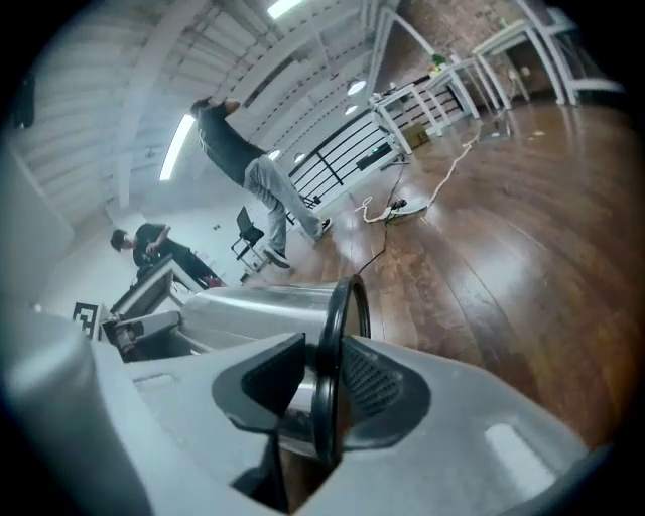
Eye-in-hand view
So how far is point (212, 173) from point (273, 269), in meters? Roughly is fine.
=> 3.9
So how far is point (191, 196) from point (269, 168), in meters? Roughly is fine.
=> 3.3
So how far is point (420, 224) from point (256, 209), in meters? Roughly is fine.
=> 4.7
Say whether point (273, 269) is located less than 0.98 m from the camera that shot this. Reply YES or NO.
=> NO.
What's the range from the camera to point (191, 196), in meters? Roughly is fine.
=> 2.7
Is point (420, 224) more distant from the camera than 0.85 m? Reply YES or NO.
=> NO.
